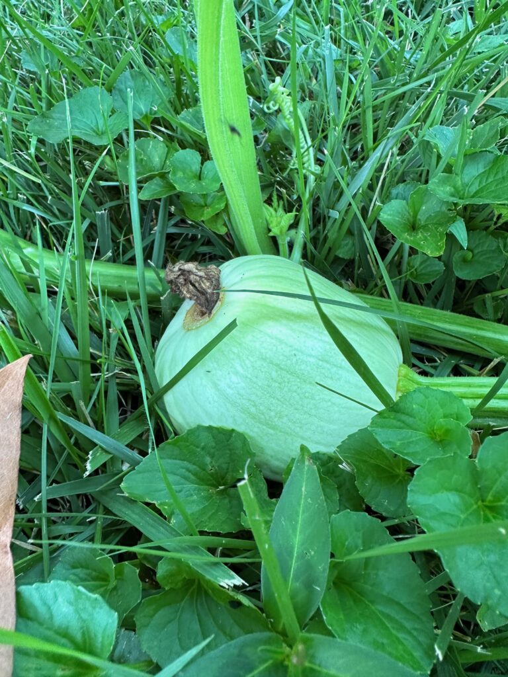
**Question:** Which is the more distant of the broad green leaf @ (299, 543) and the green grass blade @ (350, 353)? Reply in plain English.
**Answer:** The more distant is the green grass blade.

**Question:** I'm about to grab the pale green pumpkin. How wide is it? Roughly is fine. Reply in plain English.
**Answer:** Around 9 centimeters, I'd say.

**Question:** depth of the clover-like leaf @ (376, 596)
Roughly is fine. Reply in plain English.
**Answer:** 26 centimeters or so.

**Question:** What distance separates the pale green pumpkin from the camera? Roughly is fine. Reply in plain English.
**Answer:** Approximately 32 centimeters.

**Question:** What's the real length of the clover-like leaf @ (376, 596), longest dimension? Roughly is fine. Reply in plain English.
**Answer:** My estimate is 6 centimeters.

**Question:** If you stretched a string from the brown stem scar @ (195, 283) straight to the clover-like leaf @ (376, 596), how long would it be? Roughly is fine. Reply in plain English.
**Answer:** I get 14 centimeters.

